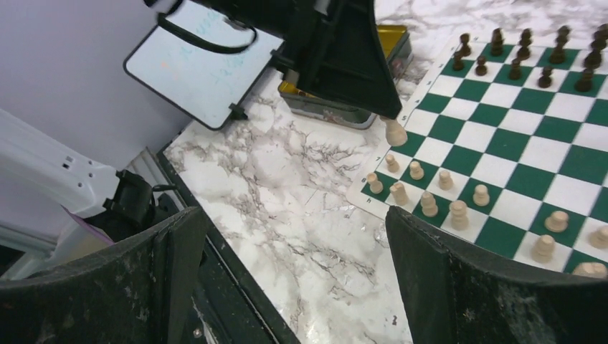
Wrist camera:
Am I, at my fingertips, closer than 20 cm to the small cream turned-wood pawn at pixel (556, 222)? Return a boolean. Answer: False
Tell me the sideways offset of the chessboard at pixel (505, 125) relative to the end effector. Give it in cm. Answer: Right by 25.2 cm.
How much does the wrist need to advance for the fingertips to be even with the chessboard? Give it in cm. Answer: 20.8 cm.
